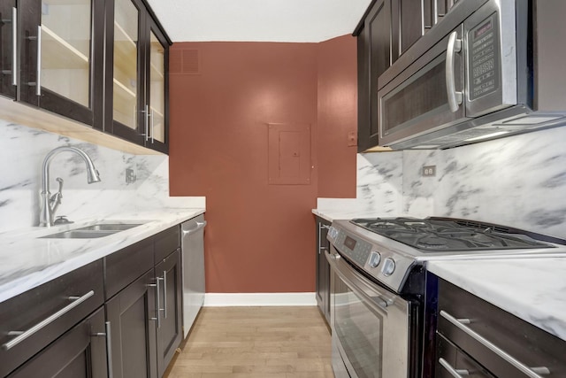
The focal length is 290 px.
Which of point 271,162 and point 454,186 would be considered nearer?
point 454,186

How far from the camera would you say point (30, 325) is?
663 mm

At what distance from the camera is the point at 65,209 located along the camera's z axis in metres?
1.66

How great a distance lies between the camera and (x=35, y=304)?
0.68 meters

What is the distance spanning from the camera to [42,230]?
1340 millimetres

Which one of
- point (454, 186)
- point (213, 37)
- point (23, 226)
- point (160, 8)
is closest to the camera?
point (23, 226)

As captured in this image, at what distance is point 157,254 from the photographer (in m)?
1.49

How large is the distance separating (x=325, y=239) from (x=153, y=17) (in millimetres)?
2070

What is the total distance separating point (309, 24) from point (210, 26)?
0.79 m

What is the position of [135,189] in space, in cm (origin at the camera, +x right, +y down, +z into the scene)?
(-131, 0, 262)

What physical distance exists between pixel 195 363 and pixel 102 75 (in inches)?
67.0

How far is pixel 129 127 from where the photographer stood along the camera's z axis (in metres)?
1.75

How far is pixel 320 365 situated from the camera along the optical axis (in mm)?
1803

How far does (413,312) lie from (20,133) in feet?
5.92

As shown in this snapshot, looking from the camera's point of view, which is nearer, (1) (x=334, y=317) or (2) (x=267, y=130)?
(1) (x=334, y=317)

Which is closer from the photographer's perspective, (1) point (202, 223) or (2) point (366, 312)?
(2) point (366, 312)

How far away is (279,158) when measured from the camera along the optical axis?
2648mm

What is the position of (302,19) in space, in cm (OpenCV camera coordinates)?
(15, -131, 228)

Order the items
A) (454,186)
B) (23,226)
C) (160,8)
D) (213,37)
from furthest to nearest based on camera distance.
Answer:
(213,37)
(160,8)
(454,186)
(23,226)

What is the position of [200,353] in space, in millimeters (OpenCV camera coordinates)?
(-540, 1075, 1921)

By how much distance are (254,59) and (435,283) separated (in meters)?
2.40

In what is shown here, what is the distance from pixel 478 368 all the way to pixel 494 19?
3.07 feet

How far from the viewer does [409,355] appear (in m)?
0.87
